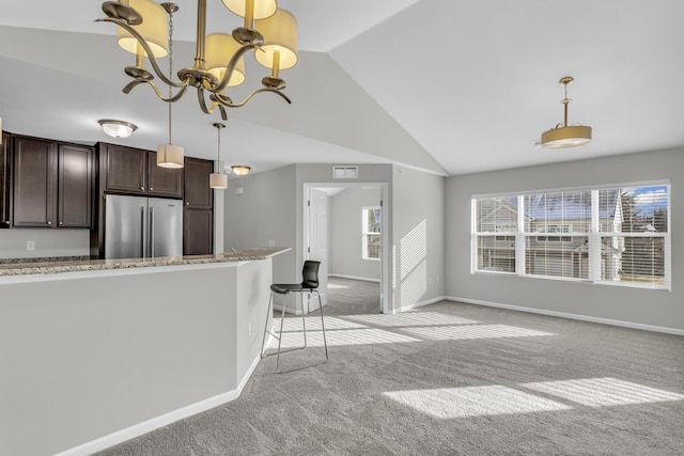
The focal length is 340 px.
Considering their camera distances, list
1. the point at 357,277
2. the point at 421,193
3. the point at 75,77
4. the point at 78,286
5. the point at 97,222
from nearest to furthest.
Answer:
the point at 78,286 < the point at 75,77 < the point at 97,222 < the point at 421,193 < the point at 357,277

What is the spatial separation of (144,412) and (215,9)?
2891 mm

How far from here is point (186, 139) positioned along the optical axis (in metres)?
4.05

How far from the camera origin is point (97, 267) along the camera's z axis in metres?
2.02

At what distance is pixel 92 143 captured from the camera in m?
4.16

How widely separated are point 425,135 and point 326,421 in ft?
14.1

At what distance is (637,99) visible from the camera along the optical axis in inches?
145

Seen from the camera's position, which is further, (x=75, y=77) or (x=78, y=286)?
(x=75, y=77)

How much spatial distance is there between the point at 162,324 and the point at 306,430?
4.07 ft

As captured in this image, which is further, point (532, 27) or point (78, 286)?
point (532, 27)

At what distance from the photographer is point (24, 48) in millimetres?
2211

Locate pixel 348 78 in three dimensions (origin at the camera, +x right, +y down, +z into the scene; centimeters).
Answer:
(9, -185, 421)

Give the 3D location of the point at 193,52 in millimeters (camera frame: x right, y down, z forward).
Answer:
(-1260, -1493, 2900)

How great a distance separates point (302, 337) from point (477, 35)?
386cm

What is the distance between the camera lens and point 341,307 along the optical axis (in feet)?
20.1

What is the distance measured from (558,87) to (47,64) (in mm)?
4520

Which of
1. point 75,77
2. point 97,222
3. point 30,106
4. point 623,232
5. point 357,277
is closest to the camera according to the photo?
point 75,77

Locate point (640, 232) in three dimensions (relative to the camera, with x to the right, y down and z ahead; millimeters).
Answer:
(4210, 60, 4801)

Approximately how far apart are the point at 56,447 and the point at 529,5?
4.56m

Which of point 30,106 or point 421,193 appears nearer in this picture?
point 30,106

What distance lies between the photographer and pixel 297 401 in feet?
8.97

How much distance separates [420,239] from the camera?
6.18 meters

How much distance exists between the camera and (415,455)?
2.07 m
